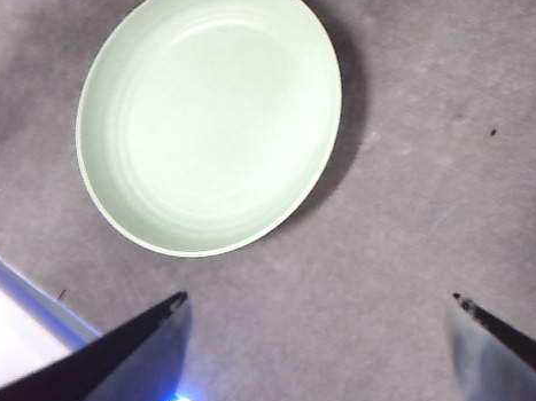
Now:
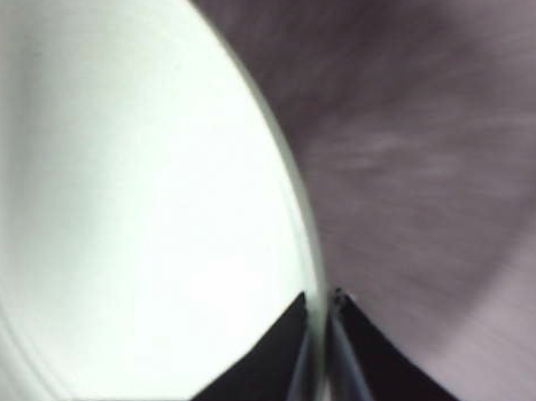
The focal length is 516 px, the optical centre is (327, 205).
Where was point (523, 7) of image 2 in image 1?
[454, 65]
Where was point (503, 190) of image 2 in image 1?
[444, 159]
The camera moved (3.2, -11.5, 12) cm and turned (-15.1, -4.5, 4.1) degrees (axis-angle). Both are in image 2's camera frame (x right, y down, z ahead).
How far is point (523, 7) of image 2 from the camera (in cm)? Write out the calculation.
In image 1: (454, 65)
Lens distortion: small
Without the rotation = (454, 65) rotated by (15.1, 4.5, -4.1) degrees = (499, -114)
Shift in y = -114 - 7 = -121 px
Pixels from centre = -114 - 205 = -319 px
Depth = (focal length * move down - pixels from centre * move ahead) / shift = (516 * (-11.5) - (-319) * 12) / (-121) = (-5934 - (-3828)) / (-121) = -2106 / (-121) = 17.4 cm
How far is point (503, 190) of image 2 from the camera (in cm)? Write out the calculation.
In image 1: (444, 159)
Lens distortion: small
Without the rotation = (444, 159) rotated by (15.1, 4.5, -4.1) degrees = (488, 2)
Shift in y = 2 - 190 = -188 px
Pixels from centre = 2 - 205 = -203 px
Depth = (focal length * move down - pixels from centre * move ahead) / shift = (516 * (-11.5) - (-203) * 12) / (-188) = (-5934 - (-2436)) / (-188) = -3498 / (-188) = 18.6 cm
